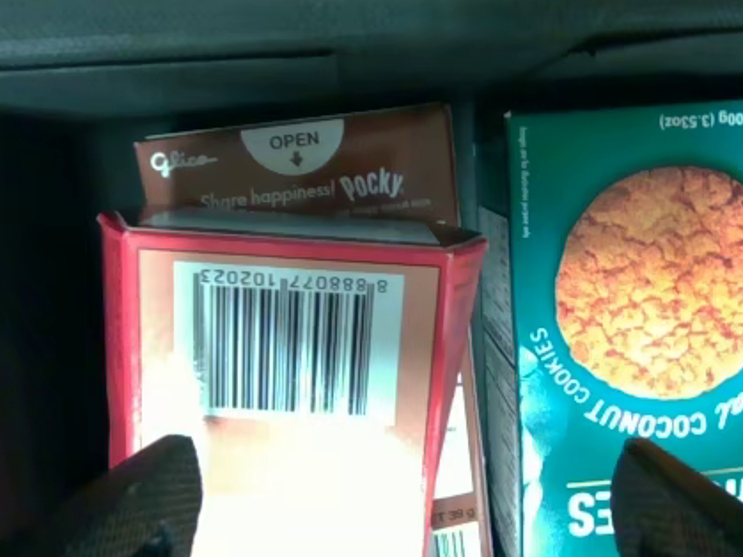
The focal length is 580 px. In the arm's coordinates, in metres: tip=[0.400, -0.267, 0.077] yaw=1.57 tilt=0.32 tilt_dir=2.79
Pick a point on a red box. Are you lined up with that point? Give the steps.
Red box: at (316, 439)
Where the gripper would land: (392, 444)
Offset right in the picture ≈ -0.013 m
Offset up in the picture ≈ 0.002 m
Picture right, in the arm's axes = (cos(yaw), sin(yaw)) = (cos(1.57), sin(1.57)) = (0.001, 1.000)
Picture up, in the arm's axes = (-sin(yaw), cos(yaw)) = (-1.000, 0.001)
Move = offset right * picture right + offset up * picture up = -0.013 * (0.001, 1.000) + 0.002 * (-1.000, 0.001) = (-0.002, -0.013) m
Goal = tip + move = (0.400, -0.267) + (-0.002, -0.013) = (0.398, -0.280) m
Length of the move = sqrt((-0.002)^2 + (-0.013)^2) = 0.013 m
Lined up (within 0.02 m)? 0.013 < 0.02, so yes
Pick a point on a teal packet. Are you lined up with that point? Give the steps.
Teal packet: at (655, 206)
Where the gripper would land: (392, 444)
Offset right in the picture ≈ 0.061 m
Offset up in the picture ≈ 0.041 m
Picture right, in the arm's axes = (cos(yaw), sin(yaw)) = (cos(1.57), sin(1.57)) = (0.001, 1.000)
Picture up, in the arm's axes = (-sin(yaw), cos(yaw)) = (-1.000, 0.001)
Move = offset right * picture right + offset up * picture up = 0.061 * (0.001, 1.000) + 0.041 * (-1.000, 0.001) = (-0.041, 0.061) m
Goal = tip + move = (0.400, -0.267) + (-0.041, 0.061) = (0.359, -0.206) m
Length of the move = sqrt((-0.041)^2 + 0.061^2) = 0.073 m
Lined up (within 0.02 m)? 0.073 >= 0.02, so no
